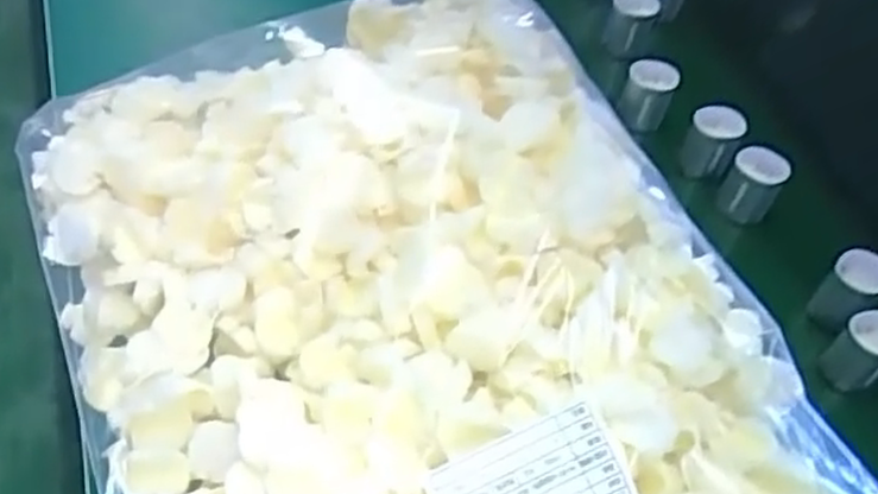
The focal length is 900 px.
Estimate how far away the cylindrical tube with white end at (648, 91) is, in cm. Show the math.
Endpoints: (663, 60), (630, 129)
Actual size ≈ 5.0 cm
Size in pixels = sqrt((663 - 630)^2 + (129 - 60)^2) = 76 px
Depth = focal length * actual size / size in pixels = 900 * 5.0 / 76 = 59.2 cm
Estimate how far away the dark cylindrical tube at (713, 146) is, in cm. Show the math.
Endpoints: (725, 105), (699, 179)
Actual size ≈ 4.9 cm
Size in pixels = sqrt((725 - 699)^2 + (179 - 105)^2) = 78 px
Depth = focal length * actual size / size in pixels = 900 * 4.9 / 78 = 56.5 cm
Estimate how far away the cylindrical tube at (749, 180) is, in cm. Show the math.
Endpoints: (773, 150), (729, 219)
Actual size ≈ 4.9 cm
Size in pixels = sqrt((773 - 729)^2 + (219 - 150)^2) = 82 px
Depth = focal length * actual size / size in pixels = 900 * 4.9 / 82 = 53.8 cm
